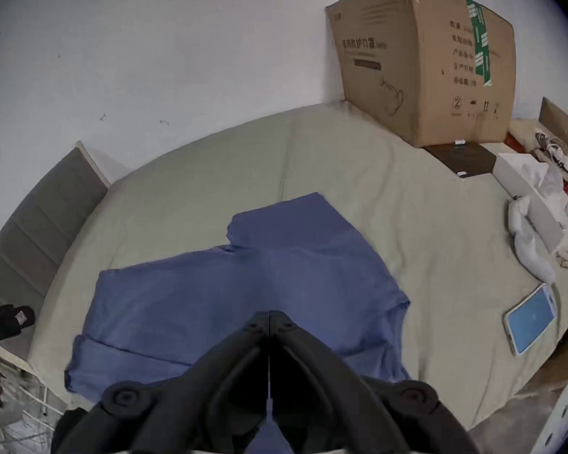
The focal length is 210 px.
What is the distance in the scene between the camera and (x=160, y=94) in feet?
2.469

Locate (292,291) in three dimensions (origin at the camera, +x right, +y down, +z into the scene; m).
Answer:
(0.013, 0.089, 0.279)

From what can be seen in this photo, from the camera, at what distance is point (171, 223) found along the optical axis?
488 mm

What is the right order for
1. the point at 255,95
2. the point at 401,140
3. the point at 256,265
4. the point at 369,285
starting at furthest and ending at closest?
the point at 255,95 → the point at 401,140 → the point at 256,265 → the point at 369,285

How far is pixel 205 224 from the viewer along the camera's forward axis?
1.467 feet

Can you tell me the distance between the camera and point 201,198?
530mm

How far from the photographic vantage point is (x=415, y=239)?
0.305 metres

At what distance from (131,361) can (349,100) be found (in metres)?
1.207

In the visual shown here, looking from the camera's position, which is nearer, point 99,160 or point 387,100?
point 387,100

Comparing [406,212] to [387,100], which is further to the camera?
[387,100]

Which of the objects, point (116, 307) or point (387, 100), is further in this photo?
point (387, 100)

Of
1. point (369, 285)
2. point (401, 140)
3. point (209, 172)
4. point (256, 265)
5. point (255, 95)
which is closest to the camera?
point (369, 285)

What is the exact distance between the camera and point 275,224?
38.3 centimetres

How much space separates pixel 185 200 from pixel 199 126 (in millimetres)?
593

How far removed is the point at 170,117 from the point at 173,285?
3.019ft

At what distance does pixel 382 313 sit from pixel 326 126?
2.118ft

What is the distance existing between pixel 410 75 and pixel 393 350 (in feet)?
1.998

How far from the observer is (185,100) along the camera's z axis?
31.87 inches

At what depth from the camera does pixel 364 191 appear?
1.337ft

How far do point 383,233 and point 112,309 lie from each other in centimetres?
57.8

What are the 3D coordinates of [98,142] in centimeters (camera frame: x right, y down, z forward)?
(-108.3, -51.1, 81.5)

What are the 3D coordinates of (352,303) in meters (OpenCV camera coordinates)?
(0.092, 0.100, 0.252)

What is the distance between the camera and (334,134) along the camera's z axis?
0.618m
